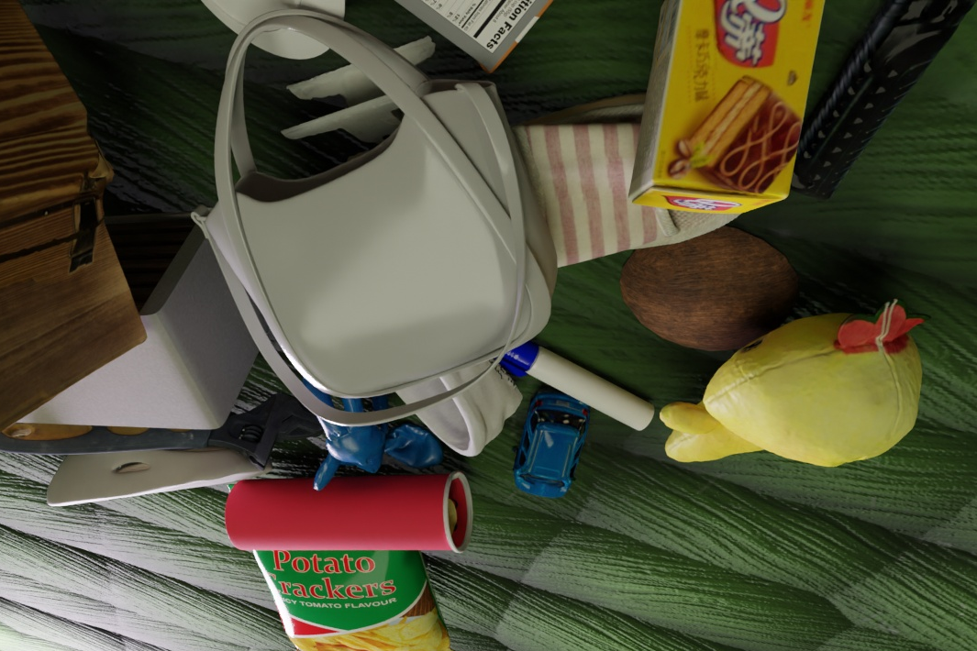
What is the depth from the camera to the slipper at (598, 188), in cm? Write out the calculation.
Edge pixels: (562, 264), (722, 215)
Real size across the line of sight ≈ 10.2 cm
Size in pixels = √((722 - 562)² + (264 - 215)²) = 167 px
Focal length ≈ 840 px
Distance from the camera = focal length × real size / size in pixels = 840 × 10.2 / 167 = 51.3 cm
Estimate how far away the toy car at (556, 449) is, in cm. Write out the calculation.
Edge pixels: (565, 393), (536, 496)
Real size across the line of sight ≈ 8.7 cm
Size in pixels = √((565 - 536)² + (496 - 393)²) = 107 px
Distance from the camera = focal length × real size / size in pixels = 840 × 8.7 / 107 = 68.3 cm
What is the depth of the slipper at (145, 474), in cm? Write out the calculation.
Edge pixels: (46, 494), (270, 466)
Real size across the line of sight ≈ 21.8 cm
Size in pixels = √((270 - 46)² + (494 - 466)²) = 226 px
Distance from the camera = focal length × real size / size in pixels = 840 × 21.8 / 226 = 81.0 cm
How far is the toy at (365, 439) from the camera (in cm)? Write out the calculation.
Edge pixels: (304, 381), (442, 460)
Real size across the line of sight ≈ 13.4 cm
Size in pixels = √((442 - 304)² + (460 - 381)²) = 159 px
Distance from the camera = focal length × real size / size in pixels = 840 × 13.4 / 159 = 70.8 cm
